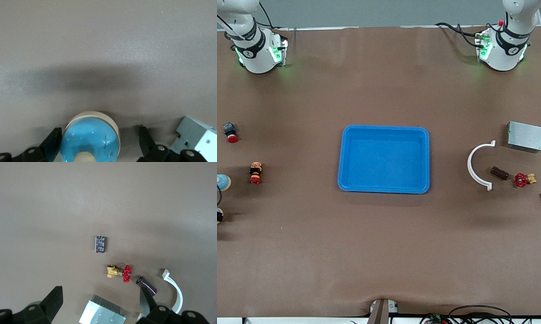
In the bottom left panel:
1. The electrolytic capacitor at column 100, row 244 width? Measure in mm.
I'd put it at 28mm.
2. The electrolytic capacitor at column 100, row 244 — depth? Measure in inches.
The electrolytic capacitor at column 100, row 244 sits about 15.0in away.
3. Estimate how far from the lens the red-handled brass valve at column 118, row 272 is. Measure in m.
Depth: 0.392m.
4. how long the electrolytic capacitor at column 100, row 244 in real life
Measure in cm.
close to 4.9cm
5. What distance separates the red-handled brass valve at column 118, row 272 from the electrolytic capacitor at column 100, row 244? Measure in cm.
That's roughly 10.0cm.
